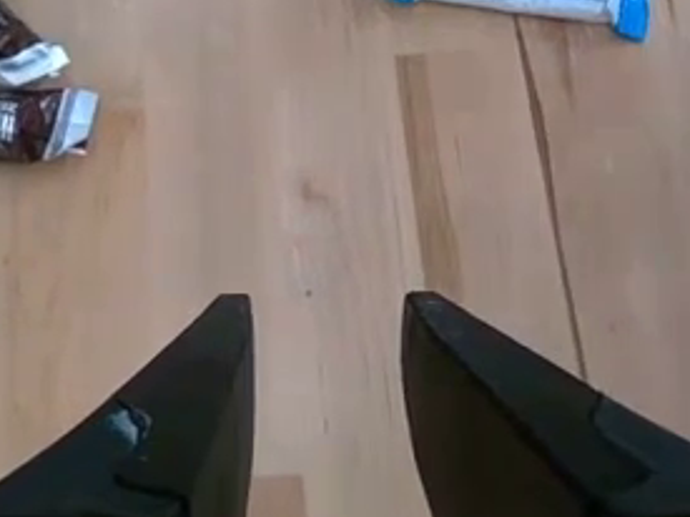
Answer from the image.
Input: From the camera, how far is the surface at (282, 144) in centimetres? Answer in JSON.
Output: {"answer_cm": 27.4}
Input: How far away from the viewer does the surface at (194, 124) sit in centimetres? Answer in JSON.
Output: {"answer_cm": 27.4}
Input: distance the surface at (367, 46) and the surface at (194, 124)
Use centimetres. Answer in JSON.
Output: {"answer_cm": 6.6}
